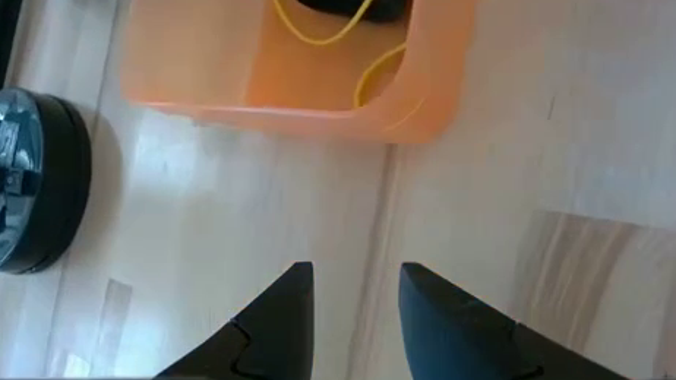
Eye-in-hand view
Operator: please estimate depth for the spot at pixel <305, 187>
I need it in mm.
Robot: 217 millimetres.
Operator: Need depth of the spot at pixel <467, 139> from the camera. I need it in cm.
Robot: 18.4 centimetres.
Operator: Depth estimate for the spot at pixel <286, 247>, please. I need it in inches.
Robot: 8.6 inches.
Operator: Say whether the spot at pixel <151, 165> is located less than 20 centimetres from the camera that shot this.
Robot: No.
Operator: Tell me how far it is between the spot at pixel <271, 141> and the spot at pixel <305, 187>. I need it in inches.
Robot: 1.2 inches.
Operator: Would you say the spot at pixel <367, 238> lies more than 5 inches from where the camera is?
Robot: Yes.
